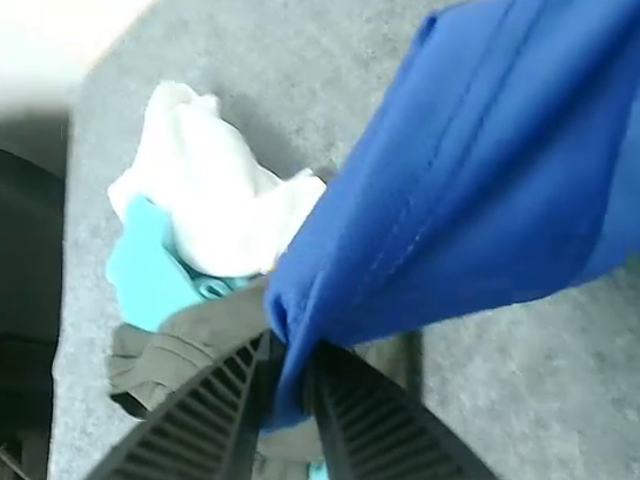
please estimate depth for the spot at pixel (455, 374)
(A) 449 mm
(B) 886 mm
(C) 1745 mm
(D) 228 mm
(D) 228 mm
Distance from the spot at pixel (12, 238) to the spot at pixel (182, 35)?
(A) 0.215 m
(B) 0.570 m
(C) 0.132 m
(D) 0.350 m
(D) 0.350 m
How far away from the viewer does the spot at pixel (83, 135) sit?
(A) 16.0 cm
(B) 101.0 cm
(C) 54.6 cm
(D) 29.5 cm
(C) 54.6 cm
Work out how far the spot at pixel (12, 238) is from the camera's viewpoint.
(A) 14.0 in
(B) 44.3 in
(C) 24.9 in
(C) 24.9 in
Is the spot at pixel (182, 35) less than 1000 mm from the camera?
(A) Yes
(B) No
(A) Yes
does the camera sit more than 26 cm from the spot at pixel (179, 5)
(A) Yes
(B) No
(A) Yes
